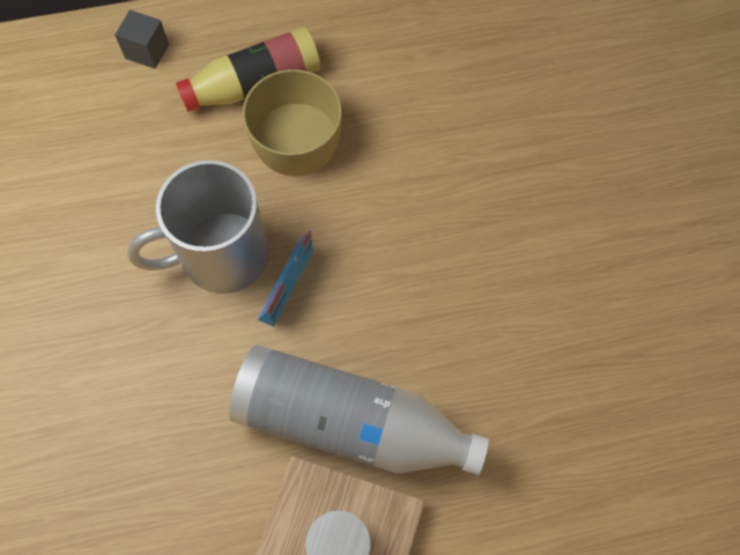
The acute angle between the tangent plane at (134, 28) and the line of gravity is 90 deg.
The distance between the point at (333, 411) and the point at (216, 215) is 9.2 inches.
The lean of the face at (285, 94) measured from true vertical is 8 deg.
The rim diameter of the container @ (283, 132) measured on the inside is 3.4 inches.
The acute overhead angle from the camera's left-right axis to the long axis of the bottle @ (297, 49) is 25 deg.
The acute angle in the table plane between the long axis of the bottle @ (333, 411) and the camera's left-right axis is 17 deg.
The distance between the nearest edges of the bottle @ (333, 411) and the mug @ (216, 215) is 2.6 inches.
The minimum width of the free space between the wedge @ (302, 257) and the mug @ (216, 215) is 0.6 inches.
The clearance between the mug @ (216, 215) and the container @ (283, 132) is 1.9 inches.
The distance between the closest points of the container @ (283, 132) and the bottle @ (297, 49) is 0.4 inches.
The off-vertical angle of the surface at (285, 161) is 2 deg.
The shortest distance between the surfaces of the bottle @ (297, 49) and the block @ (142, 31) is 1.7 inches.
